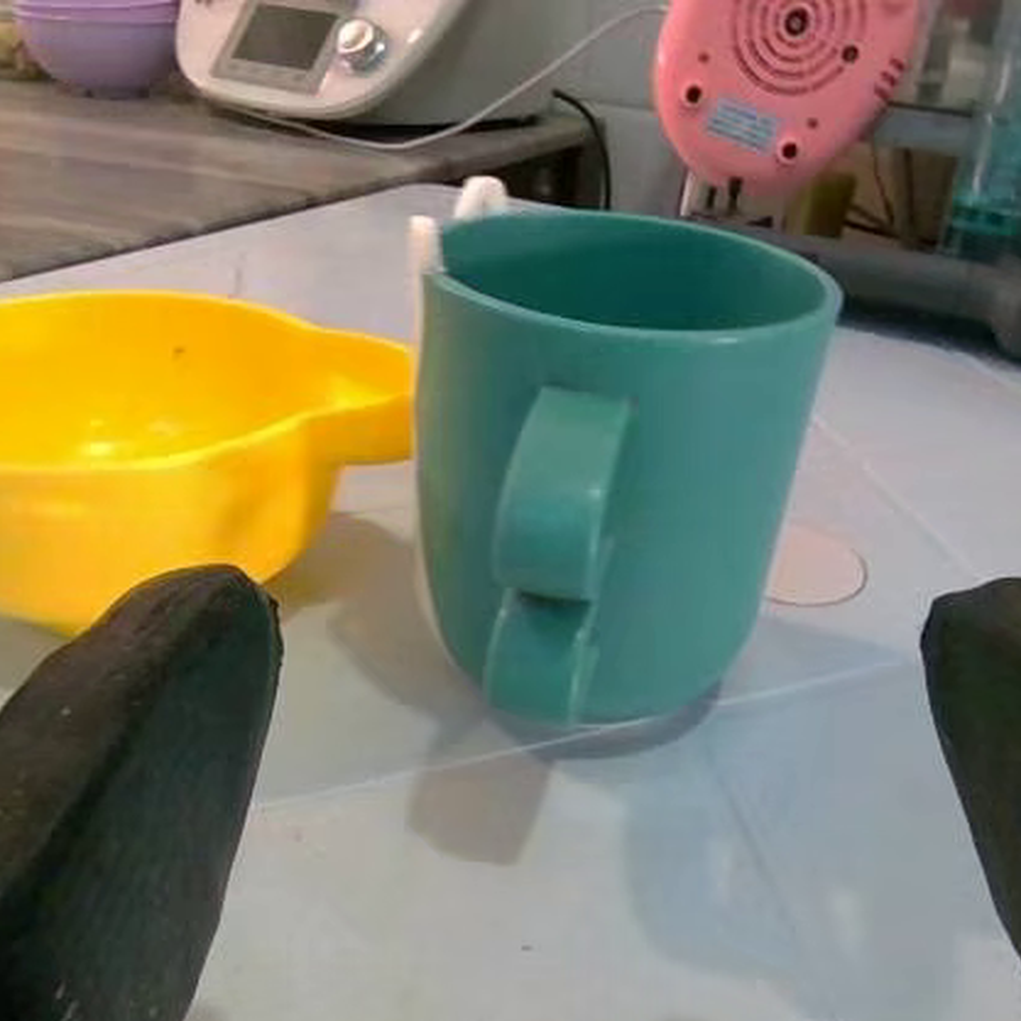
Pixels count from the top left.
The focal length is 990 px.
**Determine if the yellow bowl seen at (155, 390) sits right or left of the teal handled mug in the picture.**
Left

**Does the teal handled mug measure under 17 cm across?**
Yes

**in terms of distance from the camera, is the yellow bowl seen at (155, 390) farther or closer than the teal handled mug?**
Farther

